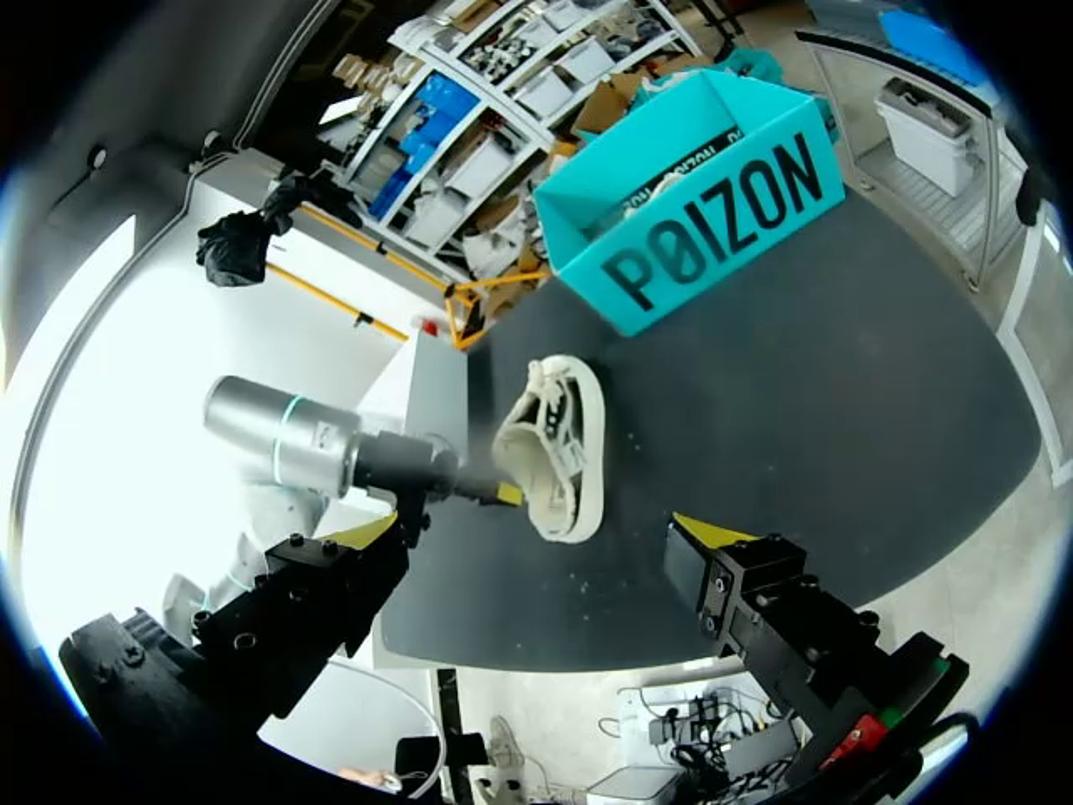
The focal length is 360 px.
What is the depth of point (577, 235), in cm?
57.4
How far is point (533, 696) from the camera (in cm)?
105.2
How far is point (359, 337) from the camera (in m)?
2.098
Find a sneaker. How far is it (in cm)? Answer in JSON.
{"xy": [549, 440], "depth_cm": 38.8}
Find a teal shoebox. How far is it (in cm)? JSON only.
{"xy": [639, 247], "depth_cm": 36.2}
